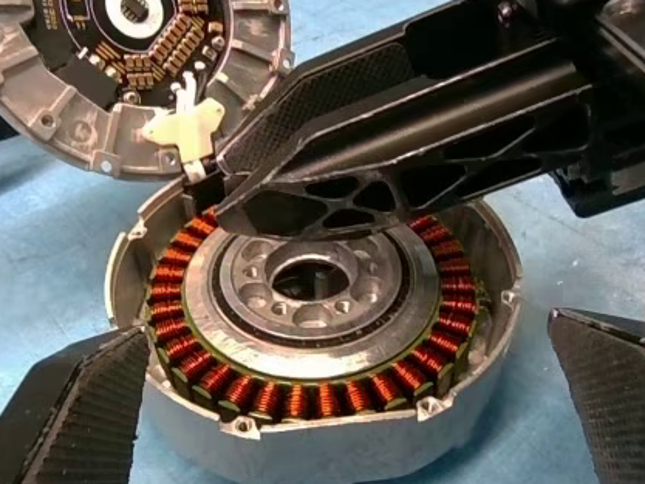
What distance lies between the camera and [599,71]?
0.103 meters

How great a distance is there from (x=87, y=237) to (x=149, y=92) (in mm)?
62

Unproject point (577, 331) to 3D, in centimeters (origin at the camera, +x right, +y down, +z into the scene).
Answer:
(4.2, 1.5, 10.2)

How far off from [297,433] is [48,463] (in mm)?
51

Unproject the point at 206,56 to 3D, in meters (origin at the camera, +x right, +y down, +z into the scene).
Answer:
(-0.034, -0.054, 0.176)

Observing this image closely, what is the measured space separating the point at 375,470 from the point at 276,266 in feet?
0.175

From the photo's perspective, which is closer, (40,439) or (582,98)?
(40,439)

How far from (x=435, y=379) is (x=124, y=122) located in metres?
0.102

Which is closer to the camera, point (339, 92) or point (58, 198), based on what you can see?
point (339, 92)

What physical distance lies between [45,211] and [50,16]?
0.266ft

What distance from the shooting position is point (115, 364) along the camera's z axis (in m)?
0.089

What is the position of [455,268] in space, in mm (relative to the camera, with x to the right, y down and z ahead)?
(32, 7, 149)

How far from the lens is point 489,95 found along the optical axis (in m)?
0.106

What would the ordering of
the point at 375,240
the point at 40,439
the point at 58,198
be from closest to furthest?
the point at 40,439 < the point at 375,240 < the point at 58,198

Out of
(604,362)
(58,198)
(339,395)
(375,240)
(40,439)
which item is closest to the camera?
(40,439)

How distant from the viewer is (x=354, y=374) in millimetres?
127

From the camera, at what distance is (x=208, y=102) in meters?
0.170

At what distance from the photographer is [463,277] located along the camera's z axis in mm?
147

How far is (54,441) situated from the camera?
67mm

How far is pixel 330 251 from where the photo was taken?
0.152 m

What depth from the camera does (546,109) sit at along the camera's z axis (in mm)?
103

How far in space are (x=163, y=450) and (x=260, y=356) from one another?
4.1 cm

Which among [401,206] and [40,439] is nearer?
[40,439]
